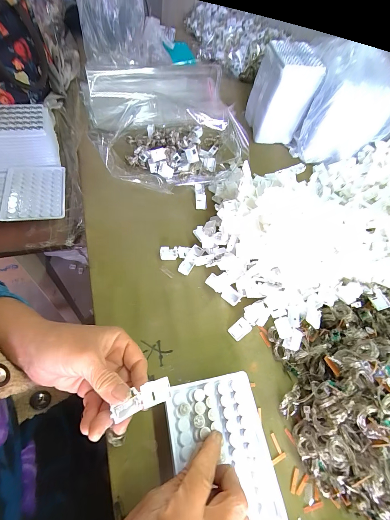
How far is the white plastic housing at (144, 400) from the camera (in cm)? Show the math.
Edges: (110, 413), (170, 385)
Physical size: about 6.1 cm
Size in pixels = sqrt((170 - 110)^2 + (413 - 385)^2) = 66 px
Focal length: about 240 px
Depth = focal length * physical size / size in pixels = 240 * 6.1 / 66 = 22.2 cm
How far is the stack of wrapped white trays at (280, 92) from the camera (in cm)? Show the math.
Edges: (303, 42), (265, 144)
Physical size: about 25.0 cm
Size in pixels = sqrt((303 - 265)^2 + (144 - 42)^2) = 109 px
Depth = focal length * physical size / size in pixels = 240 * 25.0 / 109 = 55.0 cm
